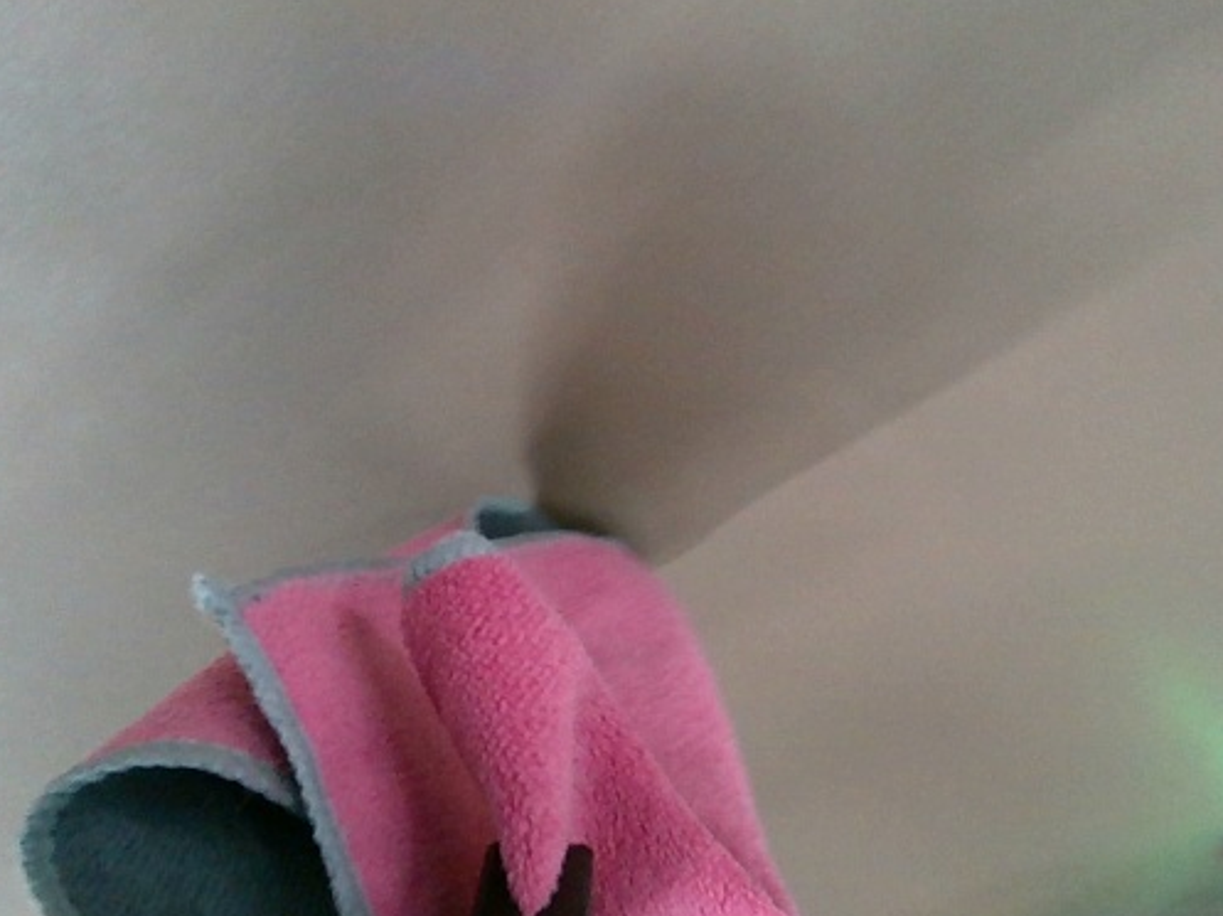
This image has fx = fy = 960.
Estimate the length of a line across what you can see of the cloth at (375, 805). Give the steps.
Real span: about 14.7 cm
Endpoints: (38, 898), (724, 711)
Span in pixels = sqrt((724 - 38)^2 + (898 - 711)^2) = 711 px
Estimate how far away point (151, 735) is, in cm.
14.4
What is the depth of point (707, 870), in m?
0.15
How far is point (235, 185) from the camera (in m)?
0.23
